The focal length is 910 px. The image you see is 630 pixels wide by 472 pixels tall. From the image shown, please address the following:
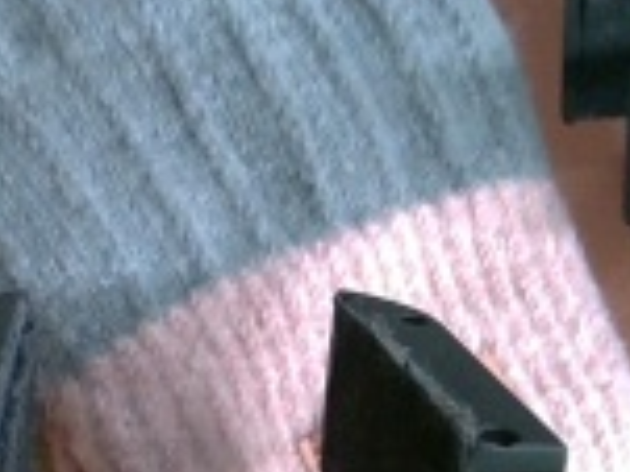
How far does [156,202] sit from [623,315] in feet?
0.390

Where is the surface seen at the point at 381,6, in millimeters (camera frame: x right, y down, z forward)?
(9, -35, 149)

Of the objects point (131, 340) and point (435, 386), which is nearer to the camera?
point (435, 386)

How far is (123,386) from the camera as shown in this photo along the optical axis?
0.121m

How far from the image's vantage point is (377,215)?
137mm

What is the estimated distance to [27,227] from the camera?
0.119 m

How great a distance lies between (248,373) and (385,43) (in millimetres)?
56

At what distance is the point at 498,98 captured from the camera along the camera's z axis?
15.1cm

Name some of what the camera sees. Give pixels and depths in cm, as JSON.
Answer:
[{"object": "grey glove", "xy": [202, 60], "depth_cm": 13.5}]

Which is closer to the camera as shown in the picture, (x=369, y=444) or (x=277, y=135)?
(x=369, y=444)

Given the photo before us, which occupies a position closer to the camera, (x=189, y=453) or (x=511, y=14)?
(x=189, y=453)

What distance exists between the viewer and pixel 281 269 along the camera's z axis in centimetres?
13.1

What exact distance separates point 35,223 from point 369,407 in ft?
0.187

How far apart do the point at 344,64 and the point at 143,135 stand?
3.3 centimetres

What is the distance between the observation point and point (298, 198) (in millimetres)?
133

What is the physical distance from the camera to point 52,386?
12.0 centimetres

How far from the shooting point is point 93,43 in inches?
5.20

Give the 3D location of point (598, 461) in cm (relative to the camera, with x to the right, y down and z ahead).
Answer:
(3.5, 2.9, 12.4)
